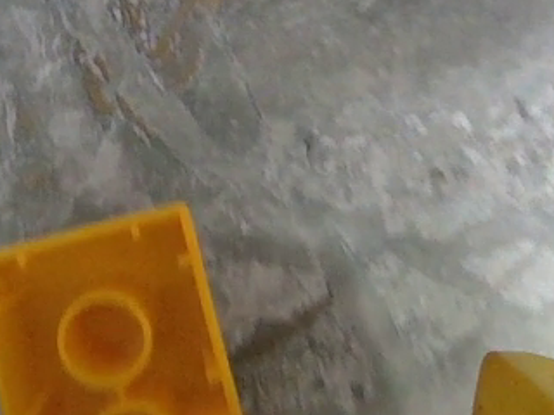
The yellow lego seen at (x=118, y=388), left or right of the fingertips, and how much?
The horizontal offset in the image from the tool tip to the yellow lego seen at (x=118, y=388) is 1.2 centimeters to the left.
